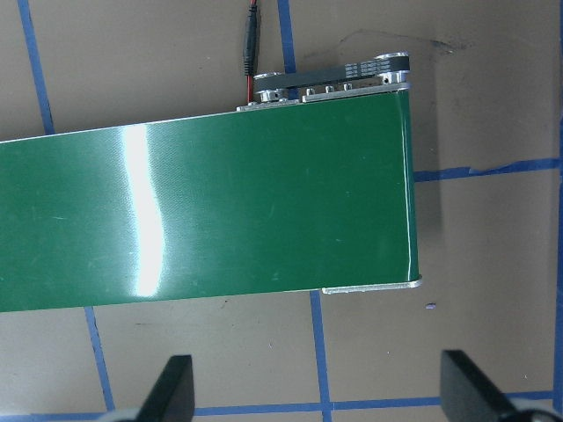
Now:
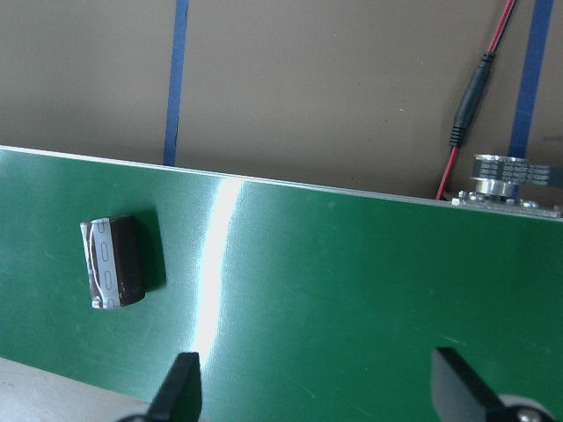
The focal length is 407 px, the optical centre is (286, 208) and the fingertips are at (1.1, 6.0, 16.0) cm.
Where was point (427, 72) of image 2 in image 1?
[217, 27]
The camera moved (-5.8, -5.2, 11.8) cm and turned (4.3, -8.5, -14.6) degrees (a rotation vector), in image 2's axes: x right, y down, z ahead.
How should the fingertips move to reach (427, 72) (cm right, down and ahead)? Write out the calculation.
Match in image 1: (217, 27)
Lens distortion: small
With the camera's turn undone = (217, 27) rotated by (-4.3, 8.5, 14.6) degrees = (321, 60)
Shift in x = 321 - 427 = -106 px
Pixels from centre = 321 - 286 = 35 px
Depth = (focal length × move right - pixels from centre × move ahead) / shift = (407 × (-5.8) - 35 × 11.8) / (-106) = (-2360.6 - 413) / (-106) = -2773.6 / (-106) = 26.2 cm
Right of the camera = (x - centre x) × depth / focal length = (427 - 286) × 26.2 / 407 = 9.1 cm
Down from the camera = (y - centre y) × depth / focal length = (72 - 208) × 26.2 / 407 = -8.8 cm
From the fingertips = (right, down, depth) - fingertips = (9.1, -8.8, 26.2) - (1.1, 6.0, 16.0) = (8.0, -14.8, 10.2) cm
Between the fingers? no
